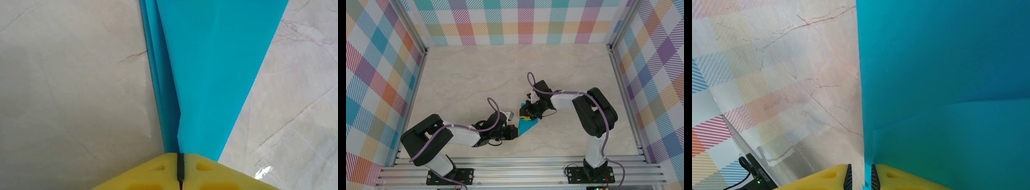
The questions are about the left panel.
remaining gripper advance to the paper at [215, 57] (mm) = 34
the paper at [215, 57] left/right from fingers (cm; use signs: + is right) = +1.5
